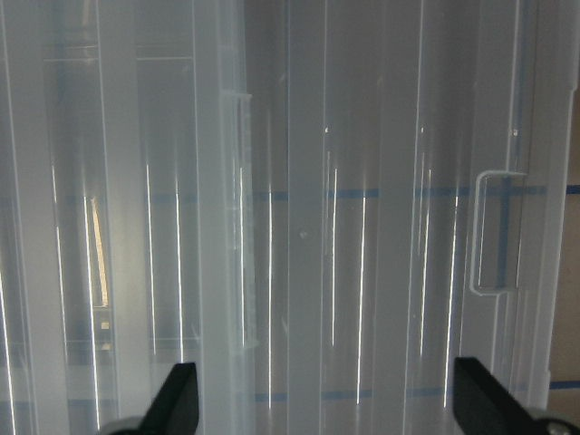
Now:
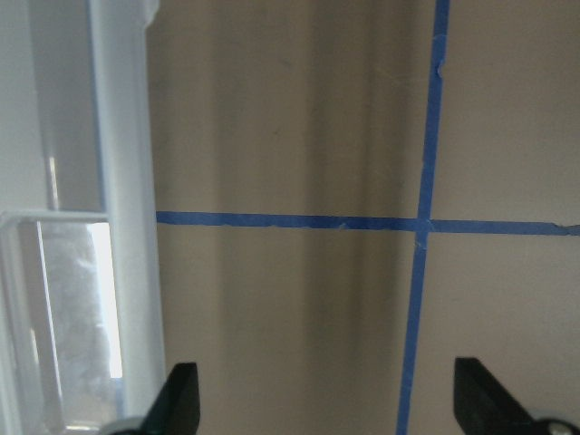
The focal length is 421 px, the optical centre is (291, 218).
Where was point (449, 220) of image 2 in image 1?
[523, 186]
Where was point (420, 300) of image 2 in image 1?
[506, 244]
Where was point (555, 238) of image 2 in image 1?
out of view
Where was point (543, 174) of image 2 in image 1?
out of view
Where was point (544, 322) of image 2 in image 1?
out of view
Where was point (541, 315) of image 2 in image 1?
out of view
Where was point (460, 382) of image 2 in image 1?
on the gripper
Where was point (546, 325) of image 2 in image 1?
out of view
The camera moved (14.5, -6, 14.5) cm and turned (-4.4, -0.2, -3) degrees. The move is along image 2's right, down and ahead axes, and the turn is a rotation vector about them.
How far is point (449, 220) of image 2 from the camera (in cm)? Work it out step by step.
In image 1: (523, 186)
Lens distortion: small
Without the rotation = (523, 186) rotated by (4.4, 0.2, 3) degrees = (529, 166)
Parallax in x = 529 - 449 = 80 px
Pixels from centre = 529 - 291 = 238 px
Depth = (focal length * move right - pixels from centre * move ahead) / parallax = (421 * 14.5 - 238 * 14.5) / 80 = (6104.5 - 3451) / 80 = 2653.5 / 80 = 33.2 cm
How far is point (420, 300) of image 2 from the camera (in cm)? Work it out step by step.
In image 1: (506, 244)
Lens distortion: small
Without the rotation = (506, 244) rotated by (4.4, 0.2, 3) degrees = (506, 223)
Parallax in x = 506 - 420 = 86 px
Pixels from centre = 506 - 291 = 215 px
Depth = (focal length * move right - pixels from centre * move ahead) / parallax = (421 * 14.5 - 215 * 14.5) / 86 = (6104.5 - 3117.5) / 86 = 2987 / 86 = 34.7 cm
